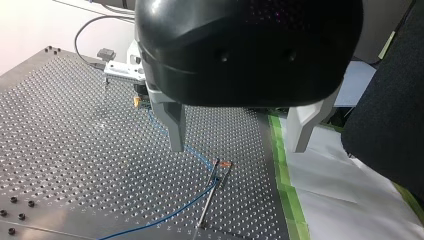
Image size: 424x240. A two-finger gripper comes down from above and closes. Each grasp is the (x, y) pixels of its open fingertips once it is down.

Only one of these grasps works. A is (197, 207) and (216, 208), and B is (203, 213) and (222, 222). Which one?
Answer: A

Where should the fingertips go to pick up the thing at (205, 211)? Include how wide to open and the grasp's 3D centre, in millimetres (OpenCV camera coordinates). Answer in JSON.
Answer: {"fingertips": [[199, 204], [213, 211]], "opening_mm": 29, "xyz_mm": [-17, 153, 590]}

